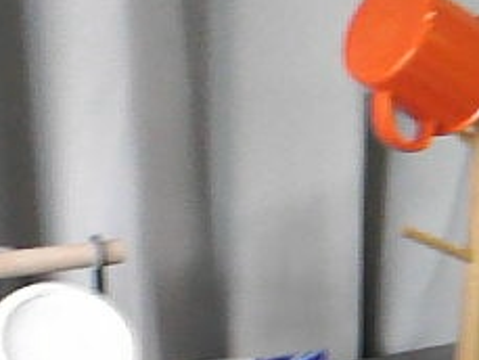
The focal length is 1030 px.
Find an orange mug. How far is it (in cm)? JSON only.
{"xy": [434, 61], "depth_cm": 55.1}
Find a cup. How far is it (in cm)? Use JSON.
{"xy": [57, 350], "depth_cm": 47.7}
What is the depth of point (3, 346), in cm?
46.9
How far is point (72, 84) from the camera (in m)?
0.640
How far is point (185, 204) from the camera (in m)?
0.747
